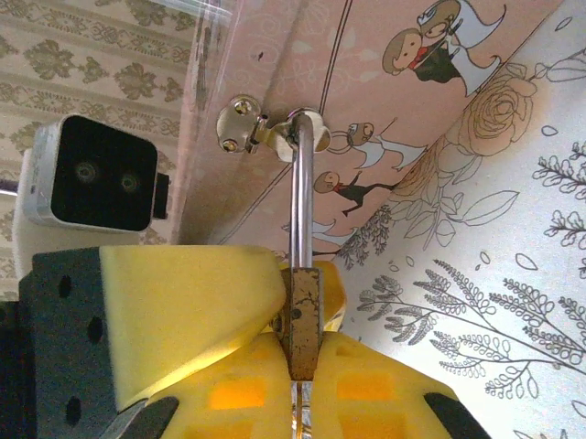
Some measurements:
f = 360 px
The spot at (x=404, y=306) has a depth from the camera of 14.3cm.
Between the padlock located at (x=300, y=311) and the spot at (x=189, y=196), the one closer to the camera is the padlock located at (x=300, y=311).
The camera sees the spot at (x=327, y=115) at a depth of 11.3cm.
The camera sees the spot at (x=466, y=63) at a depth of 11.2cm.
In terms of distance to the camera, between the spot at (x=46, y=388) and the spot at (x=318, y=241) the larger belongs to the spot at (x=318, y=241).
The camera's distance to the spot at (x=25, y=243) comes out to 13.2cm.
